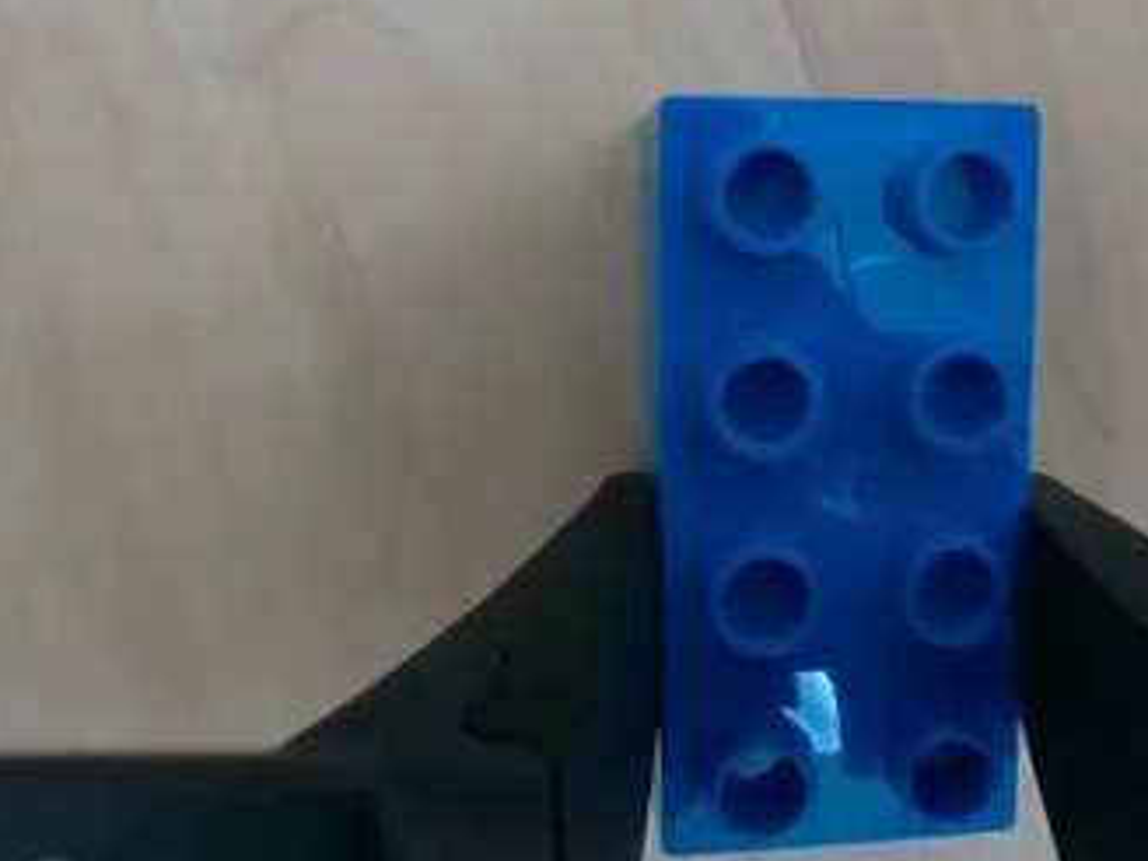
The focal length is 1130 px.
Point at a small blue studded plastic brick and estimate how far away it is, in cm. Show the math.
Location: (841, 516)
Opposite edges: (848, 99), (848, 845)
Apparent span = 845 - 99 = 746 px
Actual span ≈ 6.4 cm
Distance from the camera = focal length · actual span / apparent span = 1130 · 6.4 / 746 = 9.7 cm
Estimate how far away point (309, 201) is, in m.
0.108
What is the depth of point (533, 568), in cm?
8.2
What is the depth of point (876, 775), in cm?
9.7
